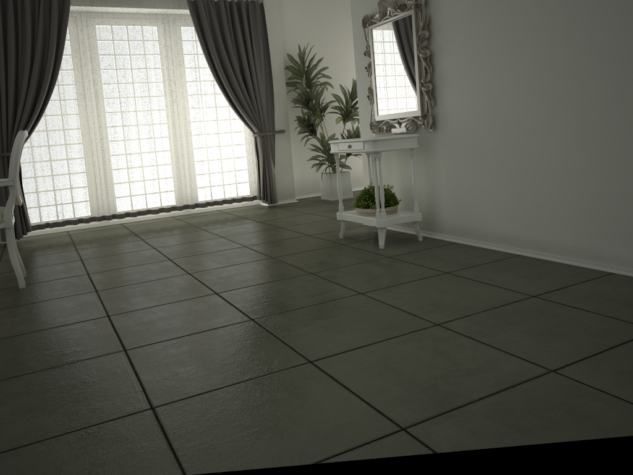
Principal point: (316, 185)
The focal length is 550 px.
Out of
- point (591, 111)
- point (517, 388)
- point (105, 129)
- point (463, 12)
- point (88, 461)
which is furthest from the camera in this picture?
point (105, 129)

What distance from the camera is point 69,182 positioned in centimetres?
601

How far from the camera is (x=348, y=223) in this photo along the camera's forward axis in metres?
5.19

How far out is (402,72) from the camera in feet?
13.9

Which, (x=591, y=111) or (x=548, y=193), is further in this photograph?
(x=548, y=193)

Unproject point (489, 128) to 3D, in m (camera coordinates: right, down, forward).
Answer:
(1.13, -0.38, 3.58)

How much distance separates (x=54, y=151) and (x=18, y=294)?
2855 mm

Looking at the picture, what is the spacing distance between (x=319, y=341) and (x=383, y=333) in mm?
274

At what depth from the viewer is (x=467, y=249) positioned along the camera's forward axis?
12.2 ft

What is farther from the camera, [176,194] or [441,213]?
[176,194]

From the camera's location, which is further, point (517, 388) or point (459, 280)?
point (459, 280)

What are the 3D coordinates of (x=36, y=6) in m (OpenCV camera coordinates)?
(-2.92, -1.87, 5.68)

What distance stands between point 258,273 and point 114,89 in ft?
12.1

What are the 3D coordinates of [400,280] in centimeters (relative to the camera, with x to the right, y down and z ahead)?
(47, 53, 308)

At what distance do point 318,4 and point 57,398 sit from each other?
6.77m

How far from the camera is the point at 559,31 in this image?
3.04 m

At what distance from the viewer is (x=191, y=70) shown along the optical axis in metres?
6.59

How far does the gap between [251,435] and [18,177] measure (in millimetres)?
3217

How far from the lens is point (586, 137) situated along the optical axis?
9.72ft

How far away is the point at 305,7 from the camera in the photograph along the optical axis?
301 inches

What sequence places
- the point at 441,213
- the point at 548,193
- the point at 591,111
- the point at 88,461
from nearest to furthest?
the point at 88,461 < the point at 591,111 < the point at 548,193 < the point at 441,213

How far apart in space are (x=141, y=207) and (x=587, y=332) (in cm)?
530

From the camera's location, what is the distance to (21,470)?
1498 millimetres
